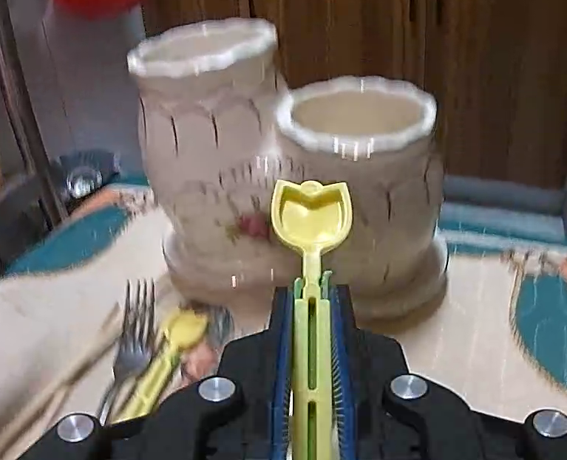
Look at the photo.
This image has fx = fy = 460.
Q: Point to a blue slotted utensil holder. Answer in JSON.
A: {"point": null}
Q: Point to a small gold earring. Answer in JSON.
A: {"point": null}
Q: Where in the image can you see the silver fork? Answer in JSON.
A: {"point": [135, 327]}
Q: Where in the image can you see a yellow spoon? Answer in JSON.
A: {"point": [311, 213]}
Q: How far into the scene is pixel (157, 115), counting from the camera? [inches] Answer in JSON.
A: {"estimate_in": 8.8}
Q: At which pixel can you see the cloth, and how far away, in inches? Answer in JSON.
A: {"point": [556, 299], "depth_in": 9.9}
